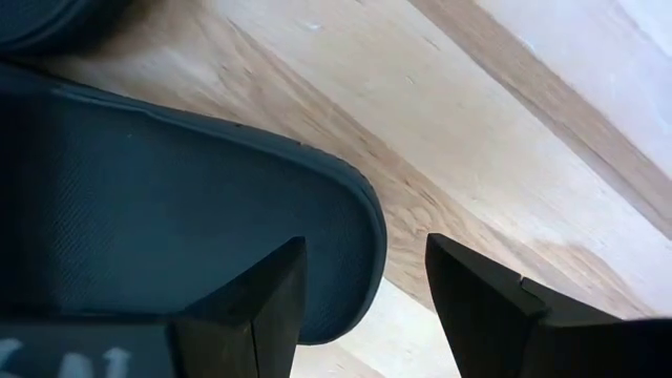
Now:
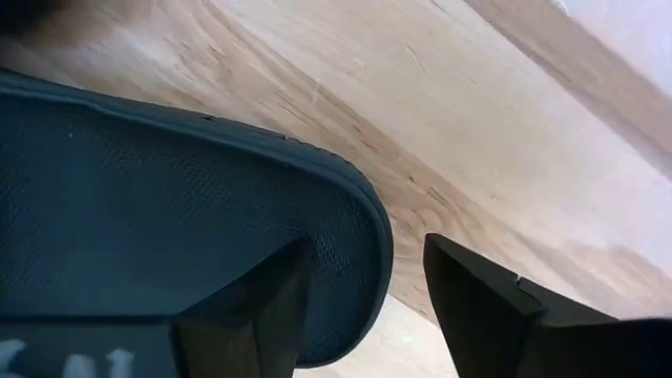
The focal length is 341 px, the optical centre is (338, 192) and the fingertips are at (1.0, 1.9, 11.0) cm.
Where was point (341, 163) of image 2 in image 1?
[347, 167]
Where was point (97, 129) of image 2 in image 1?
[149, 132]
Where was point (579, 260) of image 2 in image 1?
[542, 253]
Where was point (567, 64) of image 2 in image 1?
[534, 94]
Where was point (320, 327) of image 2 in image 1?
[321, 310]
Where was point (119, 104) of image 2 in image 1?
[167, 112]
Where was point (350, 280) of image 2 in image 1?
[349, 267]
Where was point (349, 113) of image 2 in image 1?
[357, 127]
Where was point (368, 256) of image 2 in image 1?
[366, 246]
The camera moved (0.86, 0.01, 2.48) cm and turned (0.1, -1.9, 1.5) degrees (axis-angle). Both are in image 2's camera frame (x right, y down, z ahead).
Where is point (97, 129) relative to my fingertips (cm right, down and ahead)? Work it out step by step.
In image 1: (149, 132)
Lens distortion: small
Without the rotation = (149, 132) rotated by (-0.1, 1.9, -1.5) degrees = (162, 138)
Disparity in x = 162 - 97 = 65 px
Pixels from centre = 162 - 338 = -176 px
Depth = (focal length × move right - pixels from centre × move ahead) / disparity = (341 × 0.86 - (-176) × 2.48) / 65 = (293.26 - (-436.48)) / 65 = 729.74 / 65 = 11.2 cm
Right of the camera = (x - centre x) × depth / focal length = (97 - 338) × 11.2 / 341 = -7.9 cm
Down from the camera = (y - centre y) × depth / focal length = (129 - 192) × 11.2 / 341 = -2.1 cm
Offset = (right, down, depth) - fingertips = (-7.9, -2.1, 11.2) - (1.0, 1.9, 11.0) = (-8.9, -4.0, 0.2) cm
Would the fingertips close on that exact spot? no
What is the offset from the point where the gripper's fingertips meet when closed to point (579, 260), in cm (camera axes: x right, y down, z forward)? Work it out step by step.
In image 1: (542, 253)
Lens distortion: small
Without the rotation = (542, 253) rotated by (-0.1, 1.9, -1.5) degrees = (559, 249)
Disparity in x = 559 - 579 = -20 px
Pixels from centre = 559 - 338 = 221 px
Depth = (focal length × move right - pixels from centre × move ahead) / disparity = (341 × 0.86 - 221 × 2.48) / (-20) = (293.26 - 548.08) / (-20) = -254.82 / (-20) = 12.7 cm
Right of the camera = (x - centre x) × depth / focal length = (579 - 338) × 12.7 / 341 = 9.0 cm
Down from the camera = (y - centre y) × depth / focal length = (260 - 192) × 12.7 / 341 = 2.5 cm
Offset = (right, down, depth) - fingertips = (9.0, 2.5, 12.7) - (1.0, 1.9, 11.0) = (8.0, 0.6, 1.7) cm
Would the fingertips close on that exact spot? no
